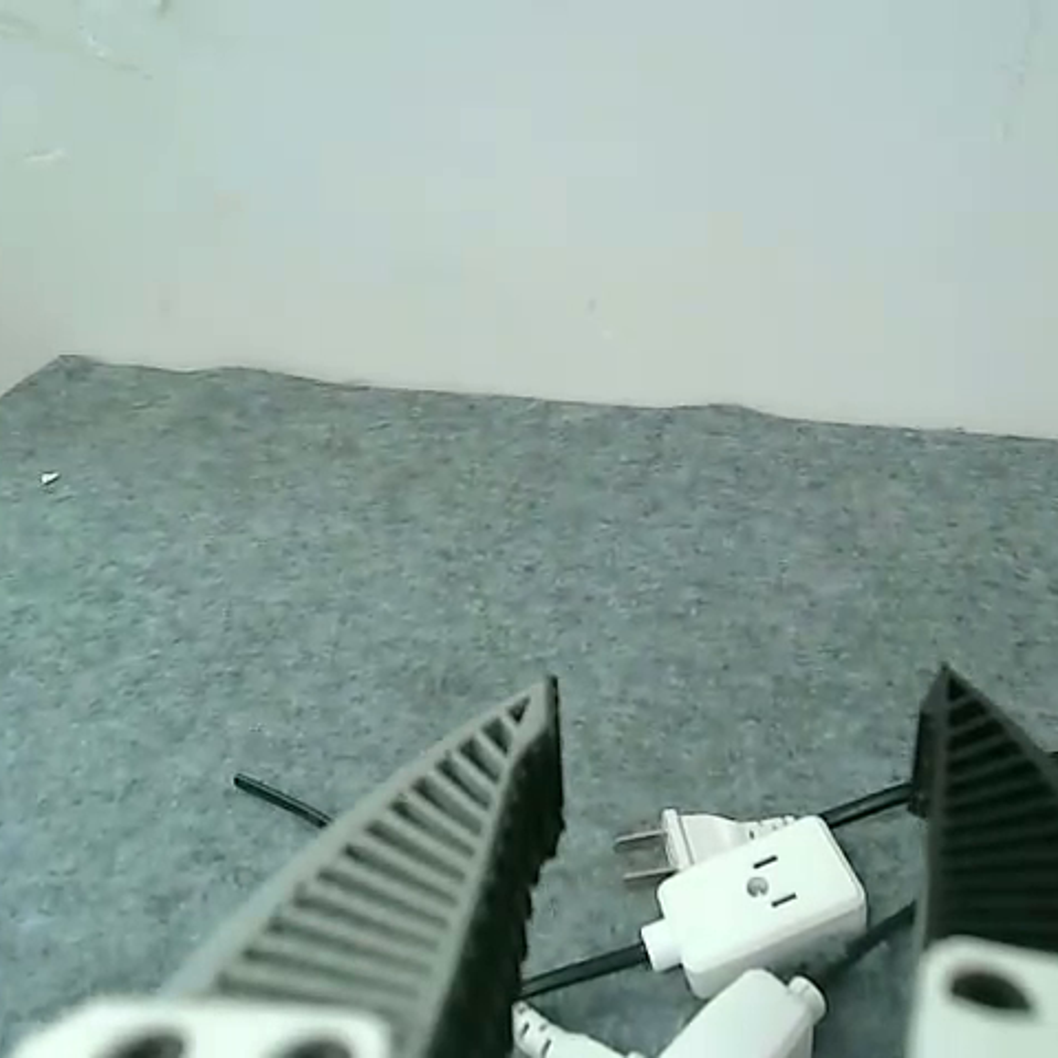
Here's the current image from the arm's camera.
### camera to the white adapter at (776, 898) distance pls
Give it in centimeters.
25.4 cm.

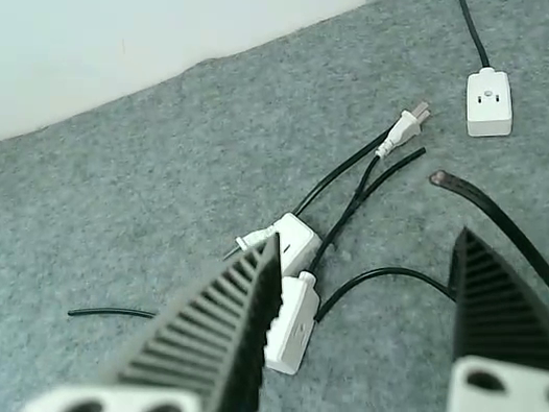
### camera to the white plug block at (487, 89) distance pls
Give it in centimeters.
34.3 cm.

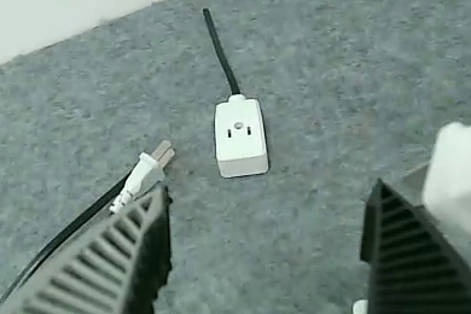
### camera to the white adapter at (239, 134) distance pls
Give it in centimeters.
33.0 cm.

